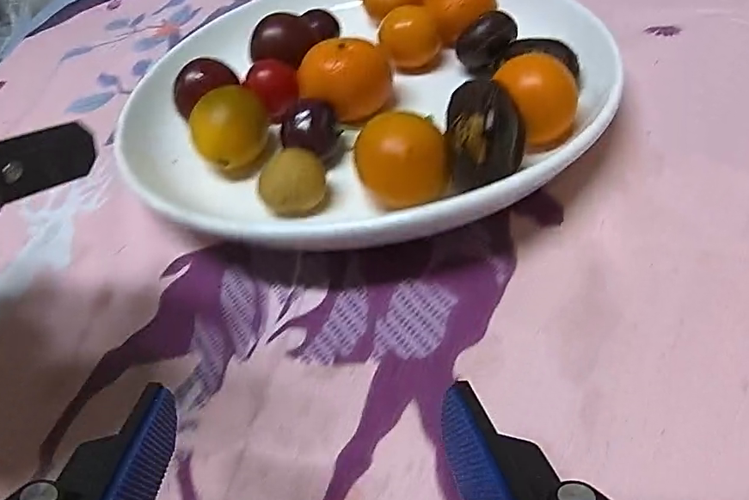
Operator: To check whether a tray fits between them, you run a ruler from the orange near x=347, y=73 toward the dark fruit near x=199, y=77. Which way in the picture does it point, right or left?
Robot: left
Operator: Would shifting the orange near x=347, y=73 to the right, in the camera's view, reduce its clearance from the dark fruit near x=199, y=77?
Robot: no
